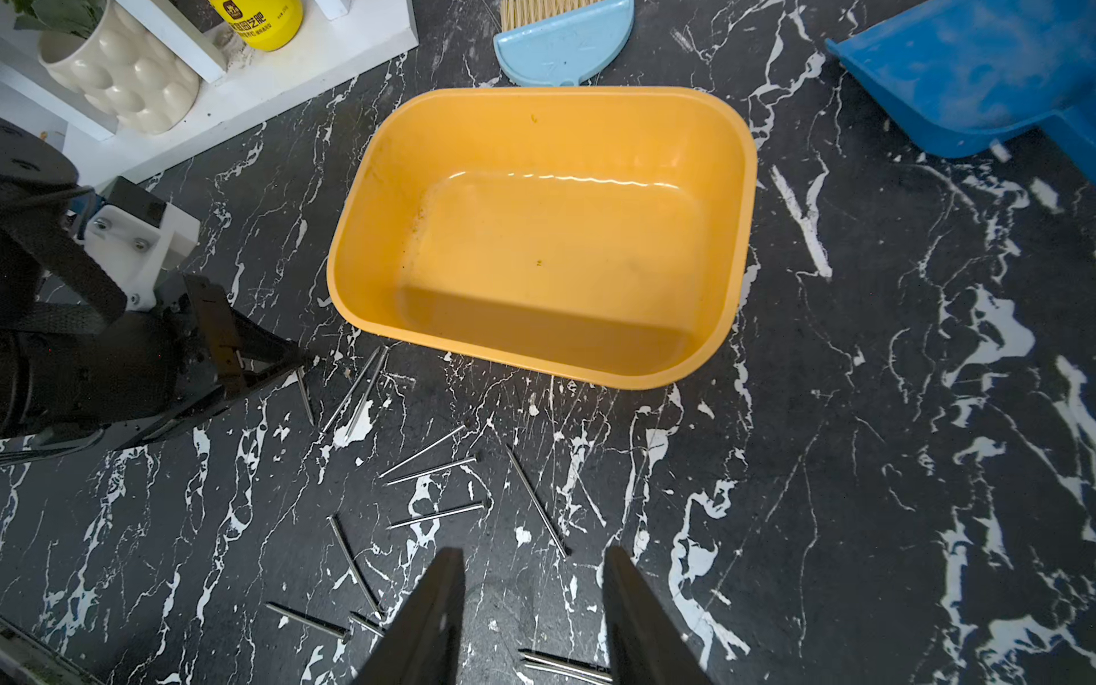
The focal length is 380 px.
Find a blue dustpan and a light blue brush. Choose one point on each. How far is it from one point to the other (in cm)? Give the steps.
Blue dustpan: pixel (972, 69), depth ~ 24.3 cm
Light blue brush: pixel (561, 39), depth ~ 33.7 cm
Gap in the image plane ~ 26.8 cm
Depth gap = 33.7 - 24.3 = 9.4 cm
Total distance = sqrt(gap in the image plane**2 + depth gap**2) = sqrt(26.8**2 + 9.4**2) = 28.4 cm
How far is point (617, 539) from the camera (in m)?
0.232
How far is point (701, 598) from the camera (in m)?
0.214
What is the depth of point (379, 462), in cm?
28.3
